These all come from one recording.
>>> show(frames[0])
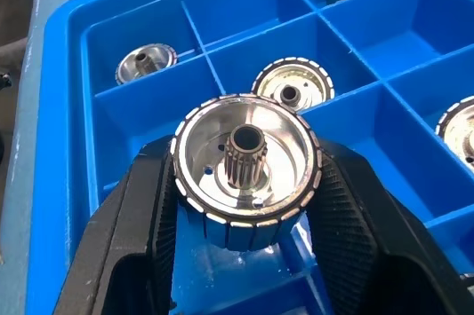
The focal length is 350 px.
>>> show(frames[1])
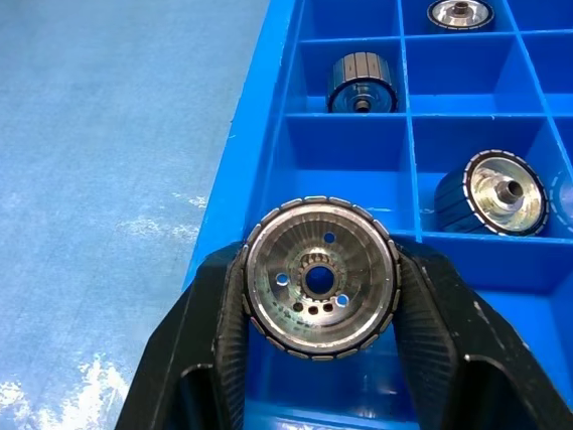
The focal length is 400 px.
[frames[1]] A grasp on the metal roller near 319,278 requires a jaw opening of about 3.6 cm.
